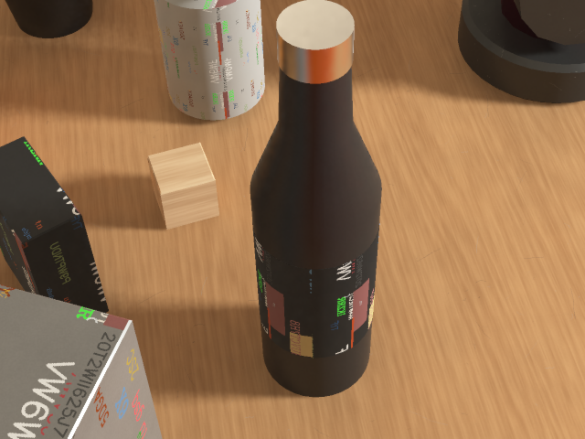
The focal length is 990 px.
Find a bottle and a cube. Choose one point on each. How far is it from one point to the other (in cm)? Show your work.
Bottle: pixel (315, 211), depth ≈ 42.7 cm
Cube: pixel (184, 186), depth ≈ 59.4 cm
Gap across the image ≈ 7.6 cm
Depth gap = 59.4 - 42.7 = 16.7 cm
Total distance = sqrt(gap across the image^2 + depth gap^2) = sqrt(7.6^2 + 16.7^2) = 18.3 cm
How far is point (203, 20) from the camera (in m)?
0.60
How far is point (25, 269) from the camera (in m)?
0.53
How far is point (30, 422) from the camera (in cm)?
32.9
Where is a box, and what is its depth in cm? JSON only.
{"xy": [45, 231], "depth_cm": 50.4}
